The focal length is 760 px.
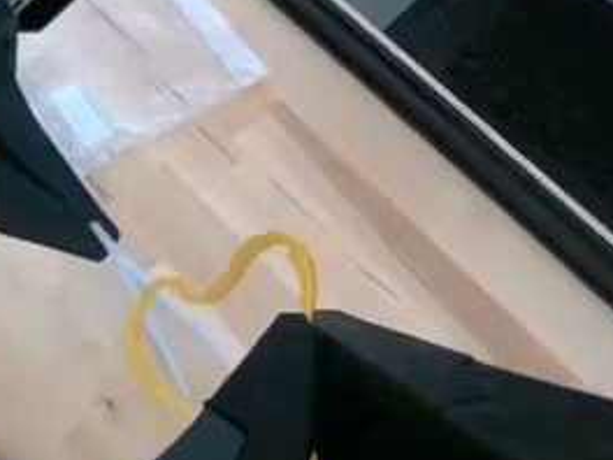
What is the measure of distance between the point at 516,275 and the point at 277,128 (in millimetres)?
170

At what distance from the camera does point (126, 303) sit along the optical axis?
0.405m

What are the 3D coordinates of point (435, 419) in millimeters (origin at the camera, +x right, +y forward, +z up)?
(11, 67, -16)

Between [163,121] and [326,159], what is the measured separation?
0.103 metres

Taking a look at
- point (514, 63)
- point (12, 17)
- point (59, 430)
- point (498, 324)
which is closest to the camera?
point (12, 17)

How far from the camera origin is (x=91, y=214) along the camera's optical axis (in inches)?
9.07

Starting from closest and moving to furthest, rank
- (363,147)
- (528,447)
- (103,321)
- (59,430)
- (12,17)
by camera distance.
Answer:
(528,447), (12,17), (59,430), (103,321), (363,147)

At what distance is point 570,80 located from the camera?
2.432 feet

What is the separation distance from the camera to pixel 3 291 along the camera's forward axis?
0.392 m

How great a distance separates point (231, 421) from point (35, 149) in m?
0.179

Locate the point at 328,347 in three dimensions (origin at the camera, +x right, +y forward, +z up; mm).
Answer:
(2, 93, -14)

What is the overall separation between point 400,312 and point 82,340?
0.585ft

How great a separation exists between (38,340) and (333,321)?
32.1 centimetres

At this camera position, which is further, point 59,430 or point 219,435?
point 59,430

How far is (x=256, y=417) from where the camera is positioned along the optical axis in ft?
0.239

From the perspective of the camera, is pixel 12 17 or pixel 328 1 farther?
pixel 328 1

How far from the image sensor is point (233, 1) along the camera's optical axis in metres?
0.508

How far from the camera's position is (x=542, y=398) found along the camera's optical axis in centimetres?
6.9

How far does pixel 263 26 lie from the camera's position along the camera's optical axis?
1.655 feet

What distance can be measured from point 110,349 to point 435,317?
0.184 metres

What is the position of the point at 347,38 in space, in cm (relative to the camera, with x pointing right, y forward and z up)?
(2.5, 49.3, 12.5)

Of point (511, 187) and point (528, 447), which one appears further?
point (511, 187)

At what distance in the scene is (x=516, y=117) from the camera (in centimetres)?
70.8
